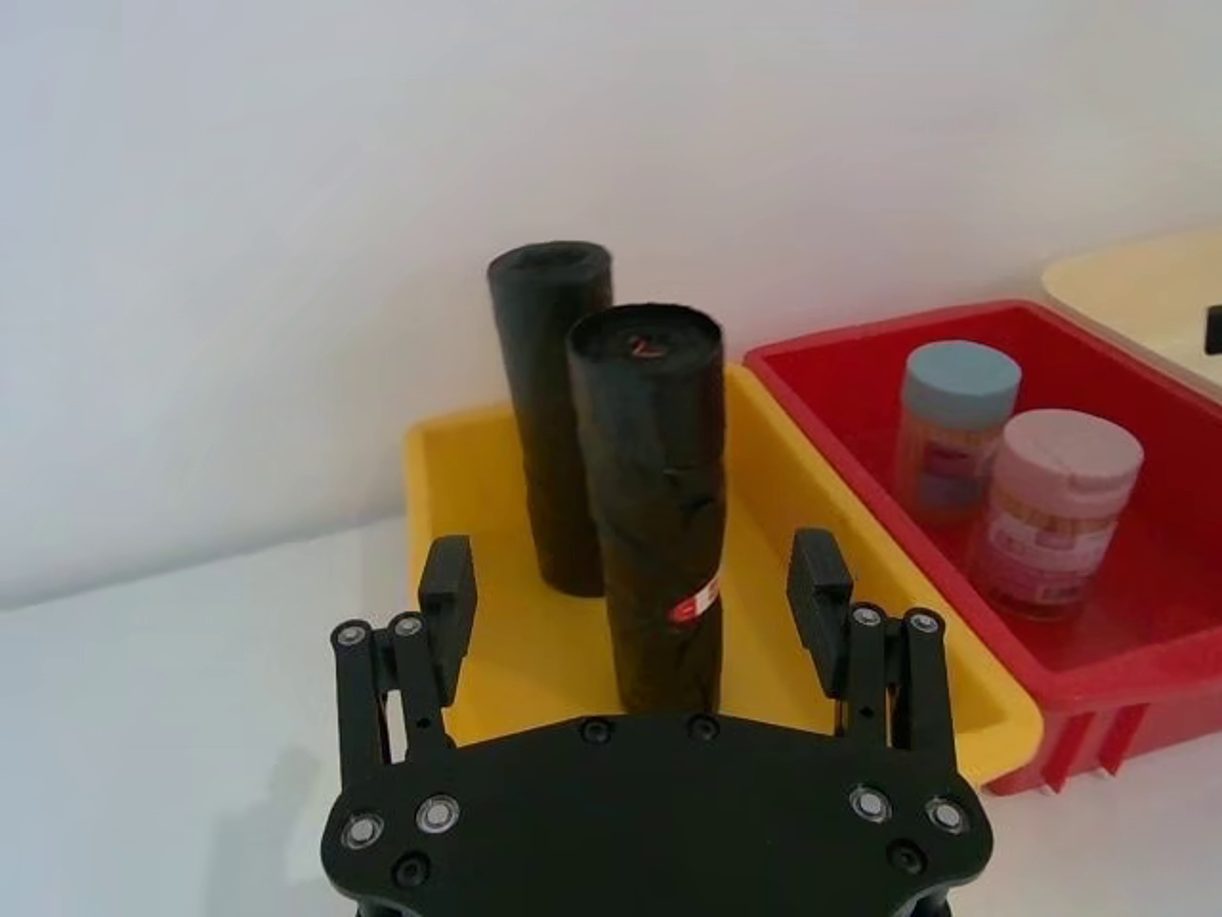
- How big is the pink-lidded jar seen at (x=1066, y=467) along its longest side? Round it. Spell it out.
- nine centimetres
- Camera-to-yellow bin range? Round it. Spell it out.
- thirty-two centimetres
